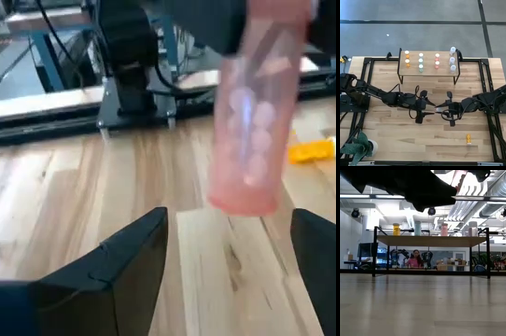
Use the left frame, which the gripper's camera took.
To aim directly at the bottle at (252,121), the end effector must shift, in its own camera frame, up.
